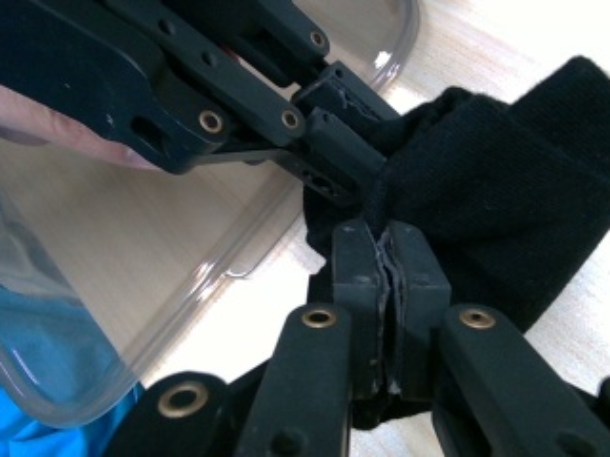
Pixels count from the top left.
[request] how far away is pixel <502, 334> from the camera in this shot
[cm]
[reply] 6.0 cm or so.
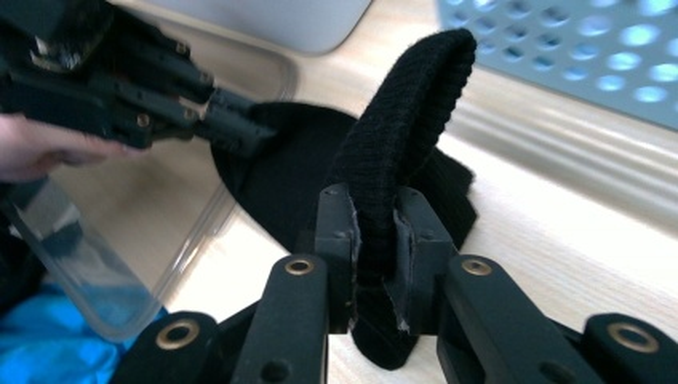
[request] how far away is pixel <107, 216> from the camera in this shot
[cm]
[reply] 27.6 cm or so.
